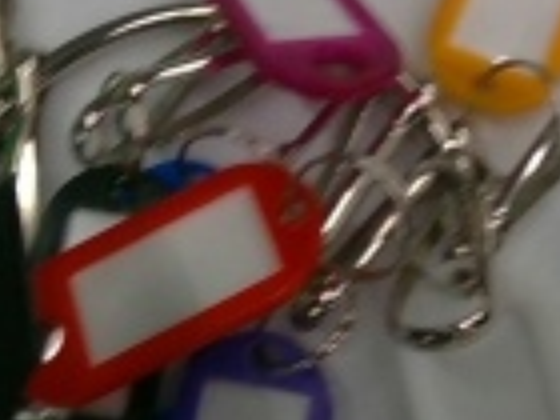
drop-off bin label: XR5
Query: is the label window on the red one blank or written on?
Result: blank
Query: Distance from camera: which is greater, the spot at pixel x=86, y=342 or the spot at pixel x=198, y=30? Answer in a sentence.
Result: The spot at pixel x=198, y=30 is further away.
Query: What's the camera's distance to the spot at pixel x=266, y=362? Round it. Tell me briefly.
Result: Estimated at 5 inches.
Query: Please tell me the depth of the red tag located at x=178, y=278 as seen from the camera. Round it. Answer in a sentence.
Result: It's 5 inches away.
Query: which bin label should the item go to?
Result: it should go to the bin labeled XR5.
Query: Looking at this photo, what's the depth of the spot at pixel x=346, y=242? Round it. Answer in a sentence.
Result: It's about 5 inches away.
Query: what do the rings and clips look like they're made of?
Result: shiny silver metal
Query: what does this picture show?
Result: a blurry close-up of colorful key tags with metal rings and clips piled on a pale surface.
